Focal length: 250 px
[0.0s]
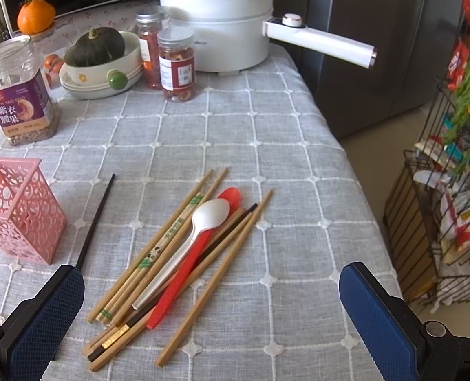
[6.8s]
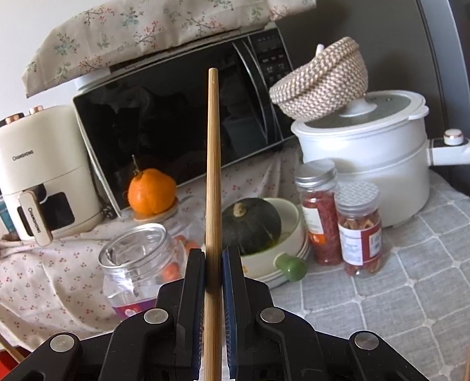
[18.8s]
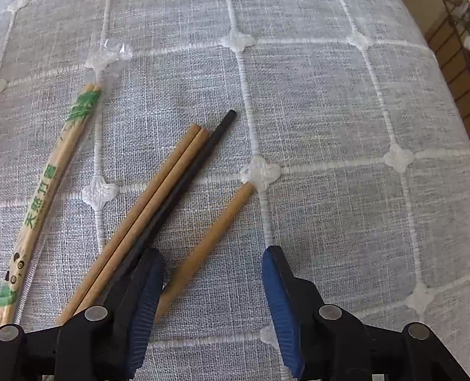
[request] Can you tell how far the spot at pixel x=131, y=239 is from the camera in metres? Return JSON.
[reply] {"answer_m": 0.122}
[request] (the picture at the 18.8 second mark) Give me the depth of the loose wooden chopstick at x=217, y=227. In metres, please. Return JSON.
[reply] {"answer_m": 0.126}
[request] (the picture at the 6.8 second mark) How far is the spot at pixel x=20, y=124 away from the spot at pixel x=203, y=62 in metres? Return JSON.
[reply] {"answer_m": 0.411}
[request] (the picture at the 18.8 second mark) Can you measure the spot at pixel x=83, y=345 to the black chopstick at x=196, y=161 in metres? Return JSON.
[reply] {"answer_m": 0.087}
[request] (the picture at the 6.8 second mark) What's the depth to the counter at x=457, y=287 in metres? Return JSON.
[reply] {"answer_m": 0.287}
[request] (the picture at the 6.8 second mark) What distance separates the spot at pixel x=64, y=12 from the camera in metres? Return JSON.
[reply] {"answer_m": 0.686}
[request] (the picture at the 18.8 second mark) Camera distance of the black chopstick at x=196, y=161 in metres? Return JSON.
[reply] {"answer_m": 0.129}
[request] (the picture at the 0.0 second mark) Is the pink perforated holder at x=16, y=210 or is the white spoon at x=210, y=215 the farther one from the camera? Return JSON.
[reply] {"answer": "white spoon"}
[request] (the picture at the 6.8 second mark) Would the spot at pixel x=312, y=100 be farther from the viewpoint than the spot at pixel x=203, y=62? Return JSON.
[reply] {"answer": false}
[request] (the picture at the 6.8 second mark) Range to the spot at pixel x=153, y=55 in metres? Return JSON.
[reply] {"answer_m": 0.521}
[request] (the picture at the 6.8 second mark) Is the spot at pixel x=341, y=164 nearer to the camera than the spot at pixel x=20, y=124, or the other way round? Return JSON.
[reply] {"answer": "spot at pixel x=341, y=164"}
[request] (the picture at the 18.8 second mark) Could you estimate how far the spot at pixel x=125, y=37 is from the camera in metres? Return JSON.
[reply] {"answer_m": 0.140}
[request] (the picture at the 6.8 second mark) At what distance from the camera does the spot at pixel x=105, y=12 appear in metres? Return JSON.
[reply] {"answer_m": 0.452}
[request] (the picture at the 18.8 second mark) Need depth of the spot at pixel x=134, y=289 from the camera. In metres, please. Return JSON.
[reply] {"answer_m": 0.094}
